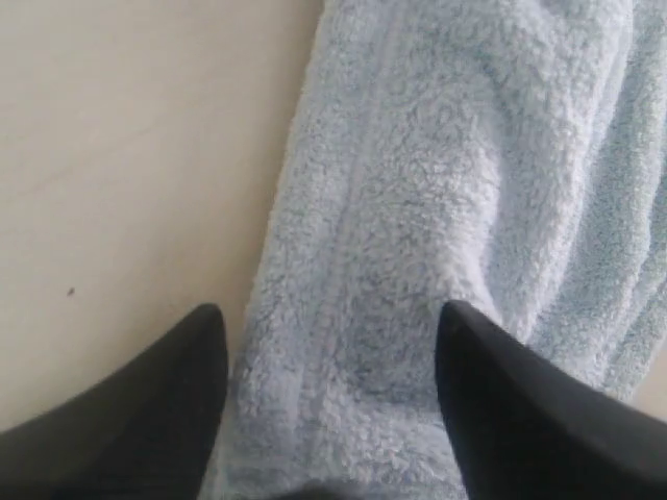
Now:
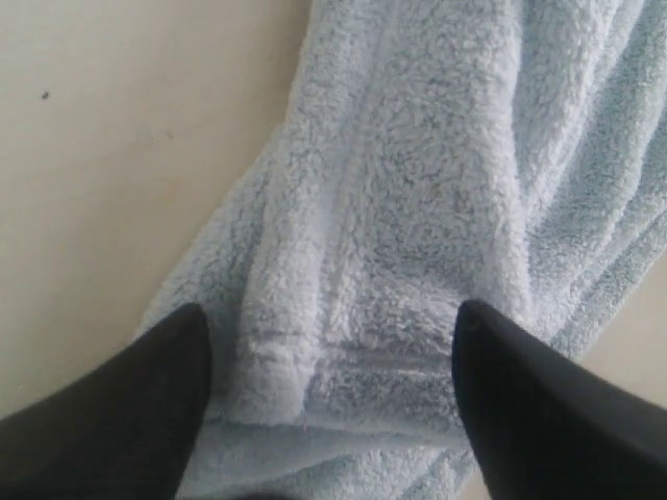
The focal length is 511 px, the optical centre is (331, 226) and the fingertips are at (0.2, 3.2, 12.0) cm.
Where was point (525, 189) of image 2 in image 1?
[531, 286]
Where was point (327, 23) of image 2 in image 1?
[301, 158]
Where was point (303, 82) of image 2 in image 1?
[279, 212]
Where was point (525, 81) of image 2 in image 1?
[514, 187]
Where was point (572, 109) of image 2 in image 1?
[566, 207]
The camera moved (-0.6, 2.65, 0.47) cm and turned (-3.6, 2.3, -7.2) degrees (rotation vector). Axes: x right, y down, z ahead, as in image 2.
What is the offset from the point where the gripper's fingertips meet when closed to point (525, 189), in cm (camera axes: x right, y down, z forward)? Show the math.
Same point in image 1: (531, 286)
Lens distortion: small
Corrected for the turn = (531, 286) rotated by (3.6, -2.3, 7.2) degrees = (500, 276)
Shift in y = 276 - 189 = 87 px
Pixels from centre = 276 - 226 = 50 px
Depth = (focal length * move down - pixels from centre * move ahead) / shift = (511 * 2.65 - 50 * 0.47) / 87 = (1354.15 - 23.5) / 87 = 1330.65 / 87 = 15.3 cm
Right of the camera = (x - centre x) * depth / focal length = (525 - 331) * 15.3 / 511 = 5.8 cm
Down from the camera = (y - centre y) * depth / focal length = (189 - 226) * 15.3 / 511 = -1.1 cm
From the fingertips = (right, down, depth) - fingertips = (5.8, -1.1, 15.3) - (0.2, 3.2, 12.0) = (5.6, -4.3, 3.3) cm
Would closing now pinch that exact spot? no
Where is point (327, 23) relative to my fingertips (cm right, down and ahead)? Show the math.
Same point in image 1: (301, 158)
Lens distortion: small
Corrected for the turn = (301, 158) rotated by (3.6, -2.3, 7.2) degrees = (291, 120)
Shift in y = 120 - 23 = 97 px
Pixels from centre = 120 - 226 = -106 px
Depth = (focal length * move down - pixels from centre * move ahead) / shift = (511 * 2.65 - (-106) * 0.47) / 97 = (1354.15 - (-49.82)) / 97 = 1403.97 / 97 = 14.5 cm
Right of the camera = (x - centre x) * depth / focal length = (327 - 331) * 14.5 / 511 = -0.1 cm
Down from the camera = (y - centre y) * depth / focal length = (23 - 226) * 14.5 / 511 = -5.8 cm
From the fingertips = (right, down, depth) - fingertips = (-0.1, -5.8, 14.5) - (0.2, 3.2, 12.0) = (-0.3, -9.0, 2.5) cm
Would closing now pinch that exact spot? no
